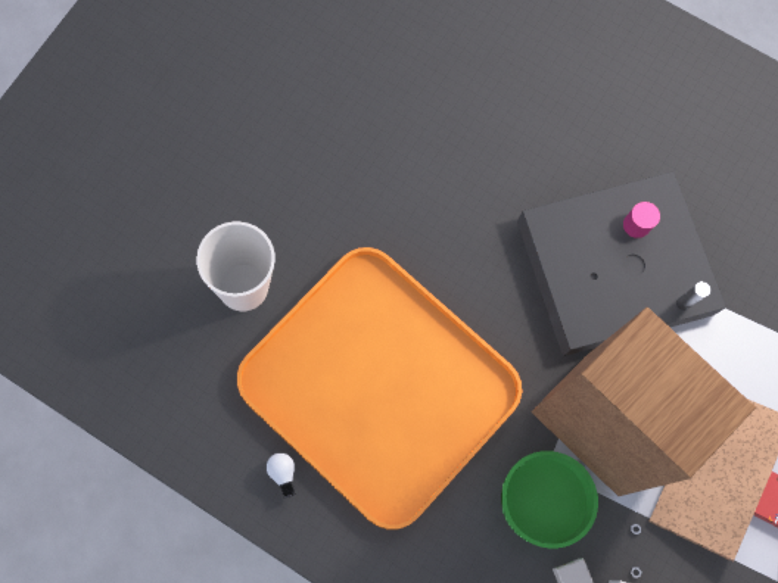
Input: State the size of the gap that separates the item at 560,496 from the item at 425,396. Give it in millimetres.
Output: 36 mm
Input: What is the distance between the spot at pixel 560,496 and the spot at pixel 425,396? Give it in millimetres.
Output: 170 mm
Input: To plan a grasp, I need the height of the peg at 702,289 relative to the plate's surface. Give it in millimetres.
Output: 58 mm
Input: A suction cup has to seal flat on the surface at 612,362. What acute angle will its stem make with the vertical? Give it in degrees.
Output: 0 deg
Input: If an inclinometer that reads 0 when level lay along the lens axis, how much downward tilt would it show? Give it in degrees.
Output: 75 deg
